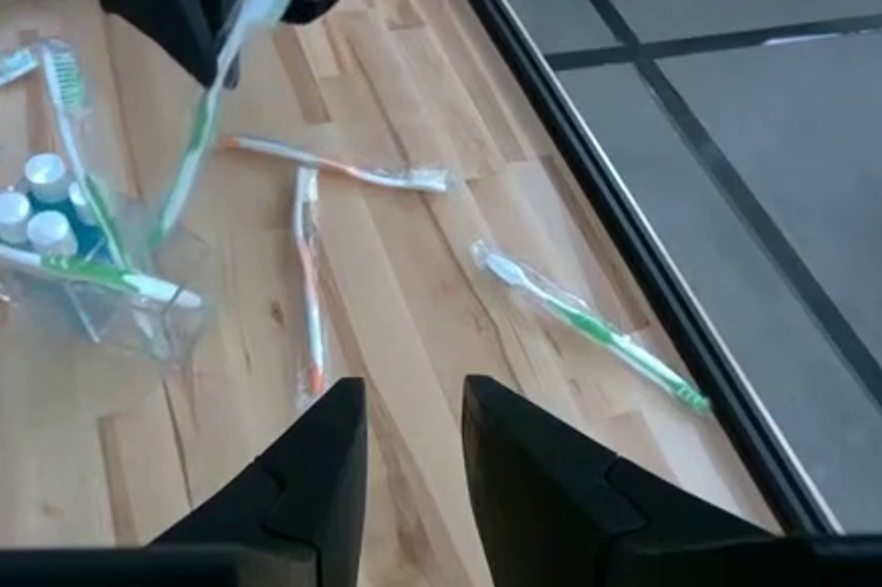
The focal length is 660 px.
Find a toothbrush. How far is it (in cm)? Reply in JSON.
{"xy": [517, 275], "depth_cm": 49.0}
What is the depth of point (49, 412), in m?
0.407
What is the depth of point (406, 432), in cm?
43.0
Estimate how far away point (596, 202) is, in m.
0.542
